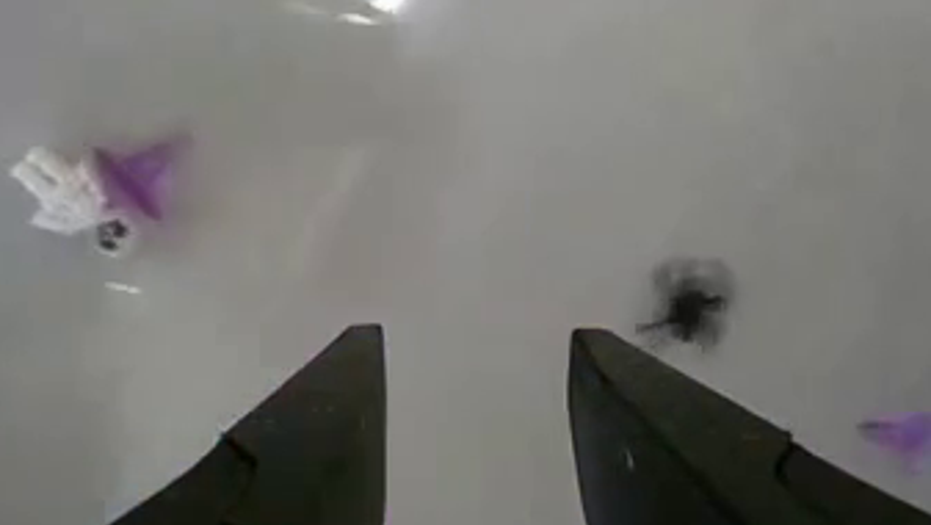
1. How far is the black spider at 697,288 from my fingertips?
7.3 inches
2. How far left/right must the TCP travel to sit in line with the tiny purple witch hat at 910,432?
right 6.6 inches
3. How far should the end effector advance along its axis to be level with the tiny purple witch hat at 910,432?
6.6 inches
4. vertical gripper-frame offset to the tiny purple witch hat at 910,432?
down 4.8 inches
